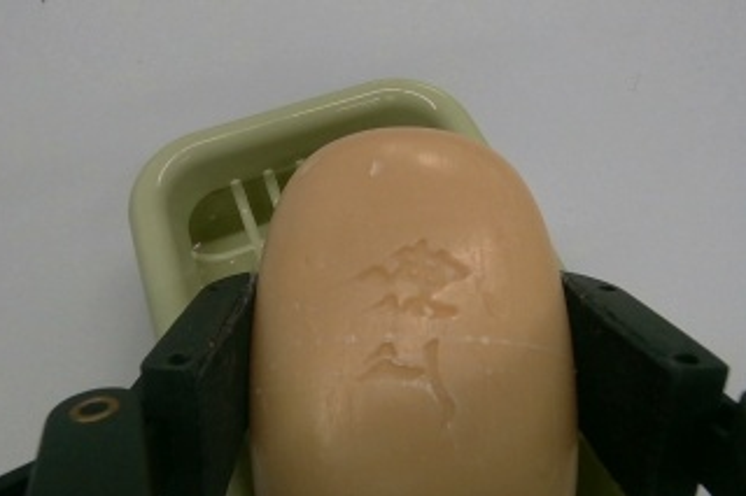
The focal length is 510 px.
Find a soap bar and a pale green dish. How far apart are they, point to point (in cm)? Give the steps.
Soap bar: pixel (411, 385), depth ≈ 7.3 cm
Pale green dish: pixel (213, 180), depth ≈ 12.4 cm
Gap in the image plane ≈ 5.8 cm
Depth gap = 12.4 - 7.3 = 5.1 cm
Straight-line distance = √(gap in the image plane² + depth gap²) = √(5.8² + 5.1²) = 7.7 cm
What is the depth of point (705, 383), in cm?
6.5
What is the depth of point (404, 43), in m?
0.175
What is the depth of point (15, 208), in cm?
14.8
